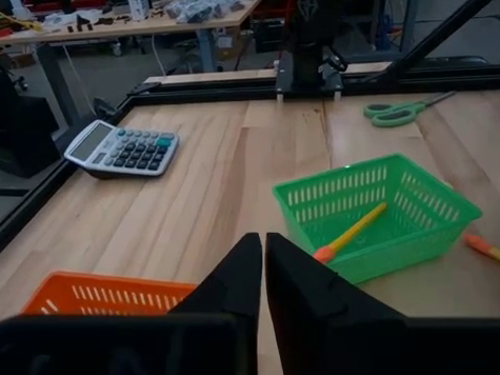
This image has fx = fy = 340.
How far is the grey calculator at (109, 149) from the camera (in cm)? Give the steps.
True size ≈ 15.2 cm
Endpoints: (71, 143), (170, 160)
Apparent size = √((170 - 71)² + (160 - 143)²) = 100 px
Distance = focal length × true size / apparent size = 340 × 15.2 / 100 = 51.7 cm
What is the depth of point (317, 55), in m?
0.618
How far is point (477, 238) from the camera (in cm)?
32.8
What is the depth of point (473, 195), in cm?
38.7
